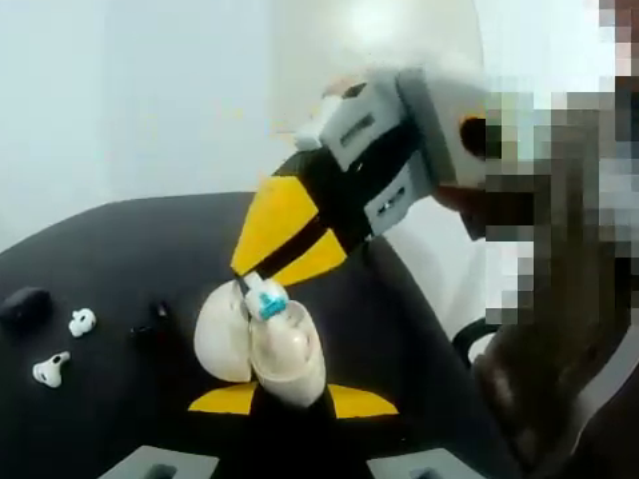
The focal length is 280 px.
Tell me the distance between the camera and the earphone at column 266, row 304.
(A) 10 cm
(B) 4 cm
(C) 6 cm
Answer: A
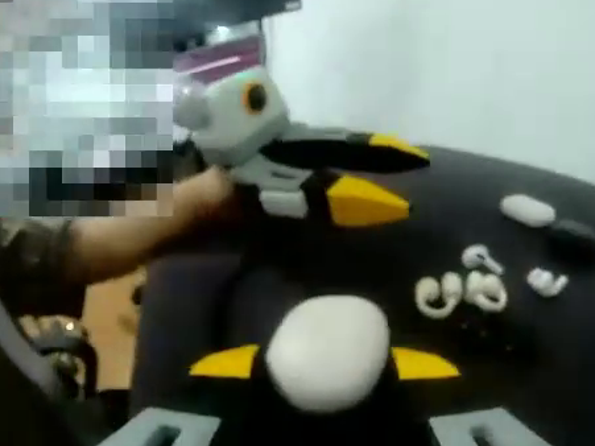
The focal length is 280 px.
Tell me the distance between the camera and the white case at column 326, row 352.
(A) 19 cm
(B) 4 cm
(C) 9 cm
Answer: C
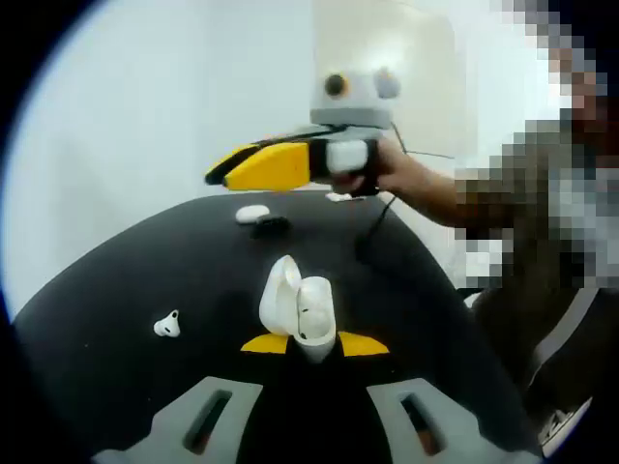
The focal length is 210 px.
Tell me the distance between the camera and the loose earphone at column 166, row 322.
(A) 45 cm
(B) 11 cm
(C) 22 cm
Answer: B
